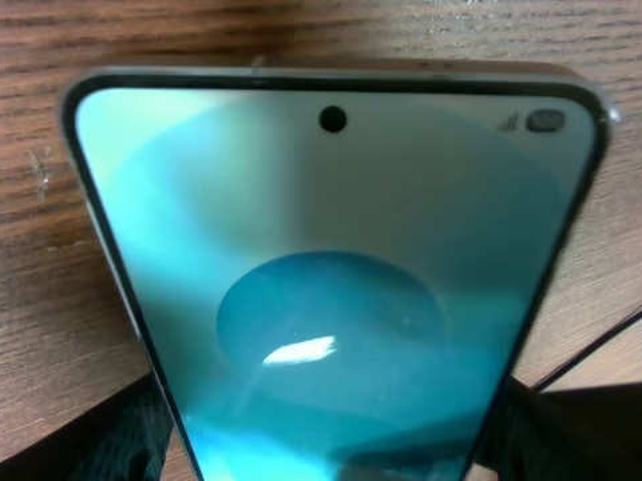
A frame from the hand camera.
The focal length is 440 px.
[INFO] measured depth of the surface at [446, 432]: 3.5 in.
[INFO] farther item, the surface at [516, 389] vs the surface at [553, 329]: The surface at [553, 329].
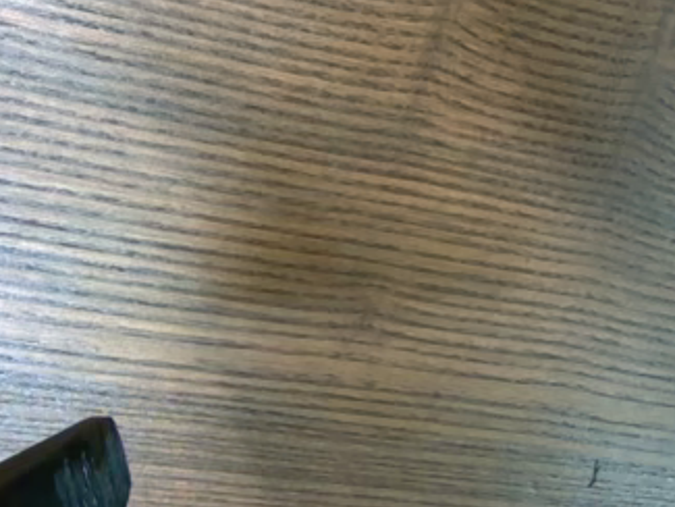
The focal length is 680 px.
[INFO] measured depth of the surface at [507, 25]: 4.1 in.
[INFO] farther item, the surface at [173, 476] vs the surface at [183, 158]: The surface at [173, 476].
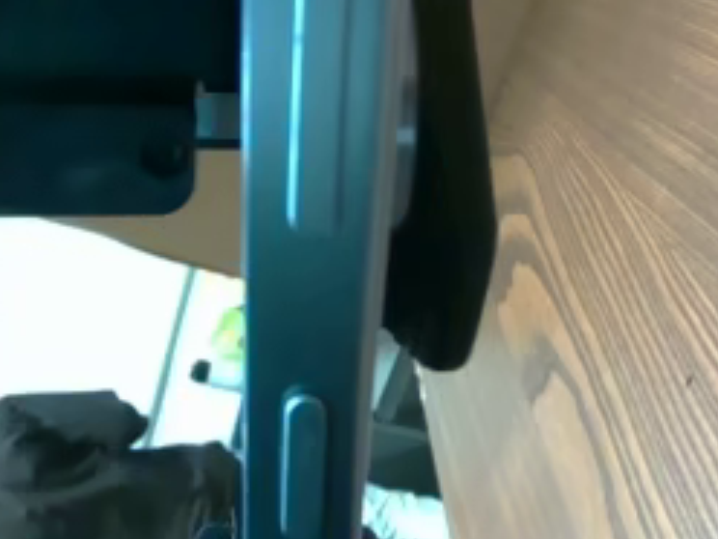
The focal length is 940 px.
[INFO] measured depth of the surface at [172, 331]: 113.9 in.
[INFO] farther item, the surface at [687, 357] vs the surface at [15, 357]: The surface at [15, 357].
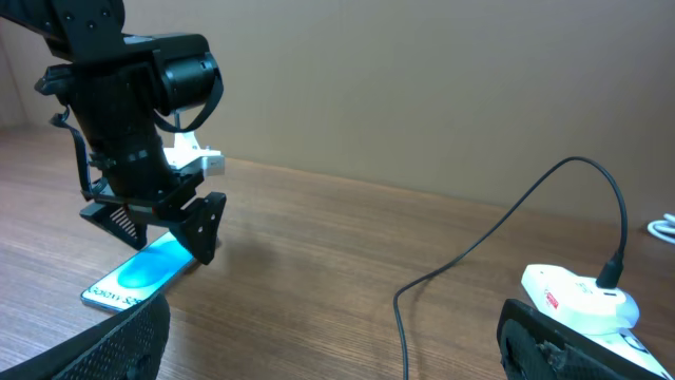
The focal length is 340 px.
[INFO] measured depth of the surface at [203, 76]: 12.4 in.
